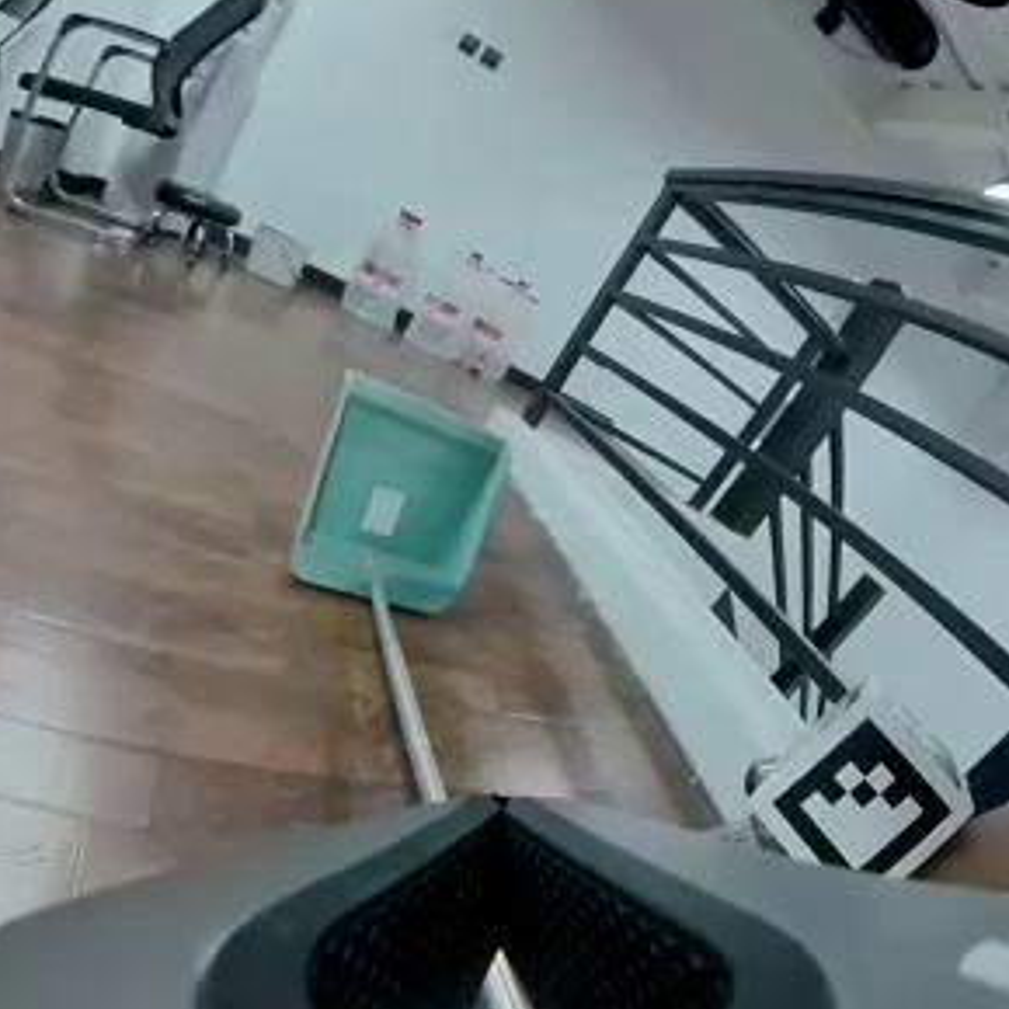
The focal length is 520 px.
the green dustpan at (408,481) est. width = 0.7 ft
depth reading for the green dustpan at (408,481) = 2.2 ft
